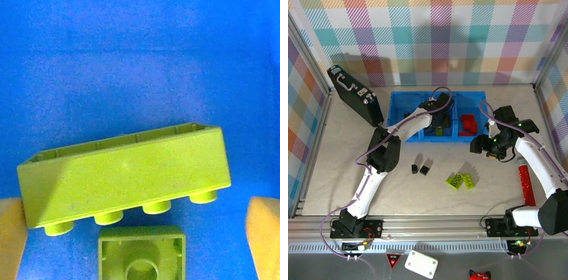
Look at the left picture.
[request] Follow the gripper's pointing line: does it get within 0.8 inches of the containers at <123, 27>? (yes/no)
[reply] no
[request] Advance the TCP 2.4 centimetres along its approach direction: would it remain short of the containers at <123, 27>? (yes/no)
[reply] yes
